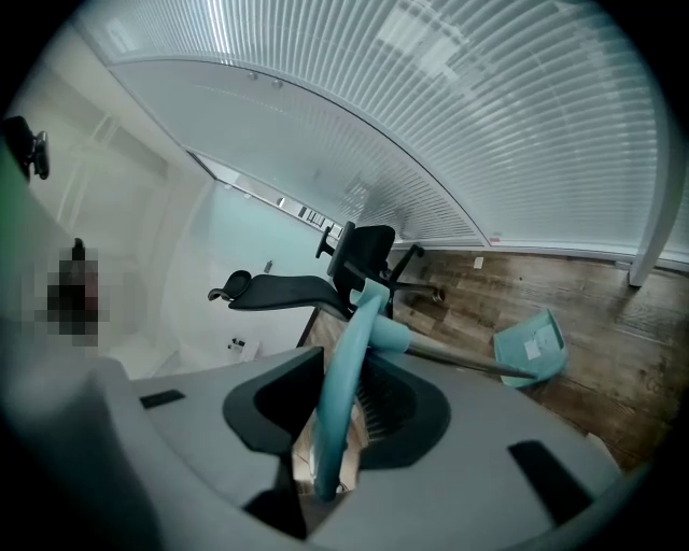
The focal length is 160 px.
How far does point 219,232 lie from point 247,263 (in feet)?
1.872

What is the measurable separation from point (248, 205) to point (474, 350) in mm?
2578

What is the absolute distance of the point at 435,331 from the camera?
724 millimetres

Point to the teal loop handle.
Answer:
[348,354]

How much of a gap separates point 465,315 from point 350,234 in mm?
630

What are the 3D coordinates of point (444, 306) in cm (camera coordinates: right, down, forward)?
(50.5, 18.8, 74.5)

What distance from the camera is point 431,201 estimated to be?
2.023ft

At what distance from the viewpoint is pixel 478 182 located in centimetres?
38.5

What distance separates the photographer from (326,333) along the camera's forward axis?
72.42 inches

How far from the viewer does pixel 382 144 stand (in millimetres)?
444

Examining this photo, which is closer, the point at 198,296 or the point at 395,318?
the point at 395,318

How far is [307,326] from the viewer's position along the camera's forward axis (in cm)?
230.0

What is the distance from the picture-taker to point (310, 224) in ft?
7.069

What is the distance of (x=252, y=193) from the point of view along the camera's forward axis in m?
1.893

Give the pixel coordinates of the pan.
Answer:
[529,348]

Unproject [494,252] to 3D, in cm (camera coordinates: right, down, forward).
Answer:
(69.6, -8.0, 59.7)

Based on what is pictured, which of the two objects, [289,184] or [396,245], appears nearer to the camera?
[289,184]

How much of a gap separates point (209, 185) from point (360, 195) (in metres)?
2.259

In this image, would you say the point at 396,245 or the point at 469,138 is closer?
the point at 469,138
